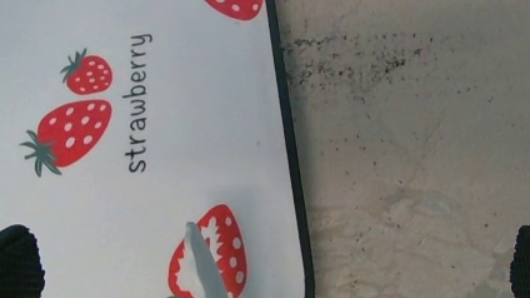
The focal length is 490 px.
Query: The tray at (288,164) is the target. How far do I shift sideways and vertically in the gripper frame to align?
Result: Right: 0.8 cm; down: 10.6 cm
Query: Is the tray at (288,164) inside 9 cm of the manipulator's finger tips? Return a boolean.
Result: False
